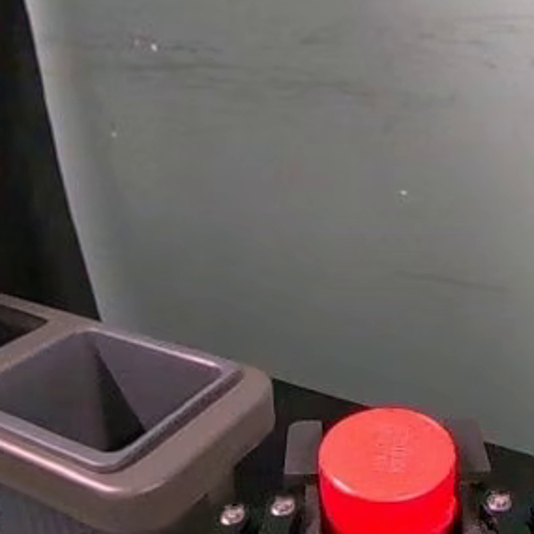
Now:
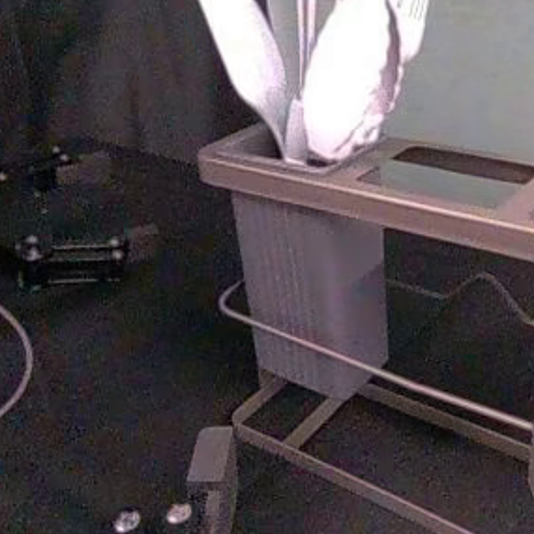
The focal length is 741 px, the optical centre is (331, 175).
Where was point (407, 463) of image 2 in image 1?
out of view
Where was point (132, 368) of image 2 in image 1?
out of view
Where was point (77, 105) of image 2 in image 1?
out of view
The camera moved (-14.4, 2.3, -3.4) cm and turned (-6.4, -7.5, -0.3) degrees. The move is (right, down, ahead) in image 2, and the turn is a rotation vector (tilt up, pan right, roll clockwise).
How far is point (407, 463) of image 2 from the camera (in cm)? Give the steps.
Same point in image 1: out of view, so can't triangulate
Depth ≈ 36.9 cm
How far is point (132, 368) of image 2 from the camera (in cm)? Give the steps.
Same point in image 1: out of view, so can't triangulate
Depth ≈ 45.6 cm
